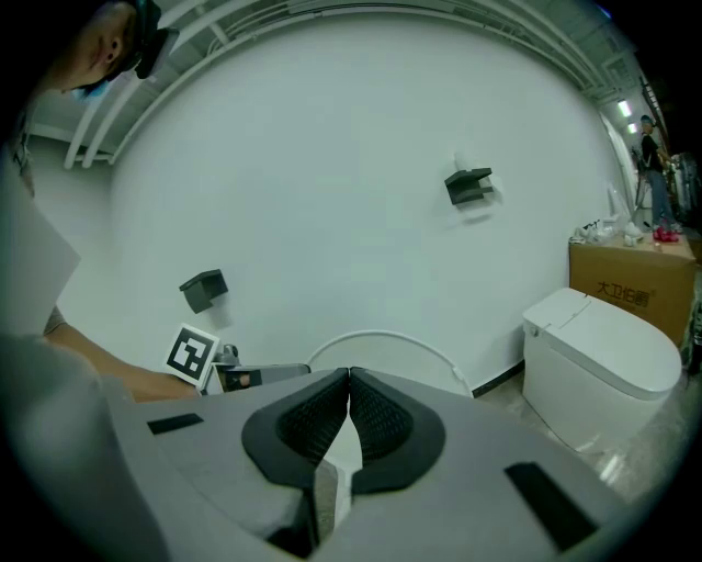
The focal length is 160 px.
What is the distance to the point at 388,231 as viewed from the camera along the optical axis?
560 millimetres

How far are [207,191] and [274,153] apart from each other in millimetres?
345

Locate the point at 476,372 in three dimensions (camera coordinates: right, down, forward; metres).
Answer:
(0.628, 0.466, 0.656)

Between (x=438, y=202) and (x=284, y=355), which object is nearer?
(x=438, y=202)

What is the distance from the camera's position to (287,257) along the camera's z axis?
1.893ft

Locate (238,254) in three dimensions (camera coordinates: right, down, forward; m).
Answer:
(-0.450, -0.104, 0.576)

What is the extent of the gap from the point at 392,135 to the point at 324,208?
38.9 centimetres

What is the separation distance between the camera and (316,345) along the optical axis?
0.632 meters

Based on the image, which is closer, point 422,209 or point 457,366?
point 422,209

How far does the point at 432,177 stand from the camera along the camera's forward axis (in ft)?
1.721

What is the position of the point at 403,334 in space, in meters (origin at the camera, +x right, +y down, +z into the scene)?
(0.200, 0.212, 0.620)

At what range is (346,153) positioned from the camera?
0.513 metres

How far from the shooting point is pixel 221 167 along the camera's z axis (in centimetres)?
51.2

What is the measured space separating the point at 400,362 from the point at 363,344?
18.6cm

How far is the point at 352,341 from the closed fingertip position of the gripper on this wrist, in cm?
55.3

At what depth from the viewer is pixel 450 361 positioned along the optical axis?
0.637 metres

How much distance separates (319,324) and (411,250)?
0.439m

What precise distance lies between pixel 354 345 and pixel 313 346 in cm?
16.8

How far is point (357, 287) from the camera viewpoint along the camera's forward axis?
0.592 meters

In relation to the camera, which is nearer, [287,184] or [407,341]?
[287,184]

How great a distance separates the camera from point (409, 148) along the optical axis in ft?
1.664

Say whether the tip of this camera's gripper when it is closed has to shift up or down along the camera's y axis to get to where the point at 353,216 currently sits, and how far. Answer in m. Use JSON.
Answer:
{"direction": "up", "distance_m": 0.274}

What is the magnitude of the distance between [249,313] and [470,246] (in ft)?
3.048

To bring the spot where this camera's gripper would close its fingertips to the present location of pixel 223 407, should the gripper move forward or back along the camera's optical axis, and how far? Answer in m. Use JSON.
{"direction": "back", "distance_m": 0.060}

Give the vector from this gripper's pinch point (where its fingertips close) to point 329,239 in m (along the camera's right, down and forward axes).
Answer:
(-0.073, -0.195, 0.460)
